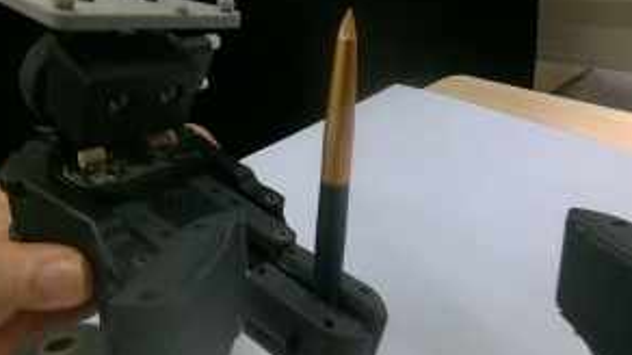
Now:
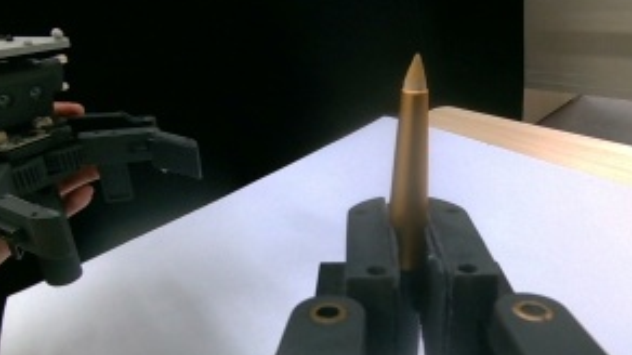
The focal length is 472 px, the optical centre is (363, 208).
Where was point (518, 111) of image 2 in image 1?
[530, 82]
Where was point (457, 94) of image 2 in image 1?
[469, 62]
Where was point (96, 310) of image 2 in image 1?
hidden
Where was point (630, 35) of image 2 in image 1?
out of view
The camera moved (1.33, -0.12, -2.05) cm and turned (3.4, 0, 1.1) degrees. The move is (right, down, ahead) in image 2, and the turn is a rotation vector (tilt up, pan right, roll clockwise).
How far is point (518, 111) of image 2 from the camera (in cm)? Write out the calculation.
In image 1: (530, 82)
Lens distortion: small
Corrected for the turn = (530, 82) rotated by (-3.4, 0, -1.1) degrees = (526, 108)
Disparity in x = 526 − 518 = 8 px, too small to triangulate
Depth ≈ 142.2 cm
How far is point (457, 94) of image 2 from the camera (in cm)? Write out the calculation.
In image 1: (469, 62)
Lens distortion: small
Corrected for the turn = (469, 62) rotated by (-3.4, 0, -1.1) degrees = (465, 90)
Disparity in x = 465 − 457 = 8 px, too small to triangulate
Depth ≈ 158.3 cm
